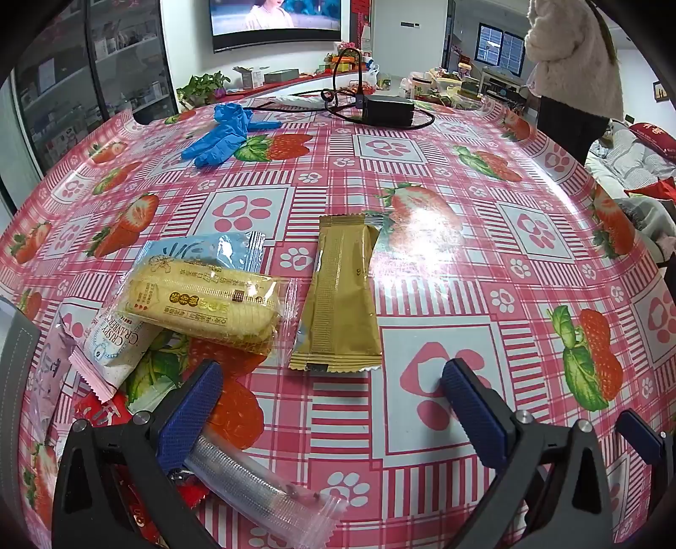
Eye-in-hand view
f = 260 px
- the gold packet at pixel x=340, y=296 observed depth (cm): 12
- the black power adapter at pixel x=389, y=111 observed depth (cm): 27
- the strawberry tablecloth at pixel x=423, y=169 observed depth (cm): 22
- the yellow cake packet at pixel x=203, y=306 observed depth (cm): 11
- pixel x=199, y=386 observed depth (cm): 8
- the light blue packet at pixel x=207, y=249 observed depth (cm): 14
